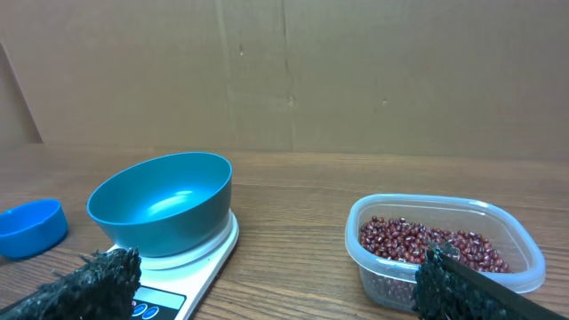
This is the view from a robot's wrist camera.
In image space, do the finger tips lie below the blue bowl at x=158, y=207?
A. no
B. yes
B.
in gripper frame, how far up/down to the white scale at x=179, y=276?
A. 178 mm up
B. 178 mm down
B.
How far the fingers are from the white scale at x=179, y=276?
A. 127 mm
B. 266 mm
B.
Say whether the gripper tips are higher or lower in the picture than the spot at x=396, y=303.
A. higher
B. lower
A.
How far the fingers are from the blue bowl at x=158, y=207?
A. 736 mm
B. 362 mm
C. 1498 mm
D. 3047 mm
B.
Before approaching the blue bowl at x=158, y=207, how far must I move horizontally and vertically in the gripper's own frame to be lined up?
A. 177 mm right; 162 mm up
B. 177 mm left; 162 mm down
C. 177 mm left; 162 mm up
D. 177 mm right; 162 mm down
B.
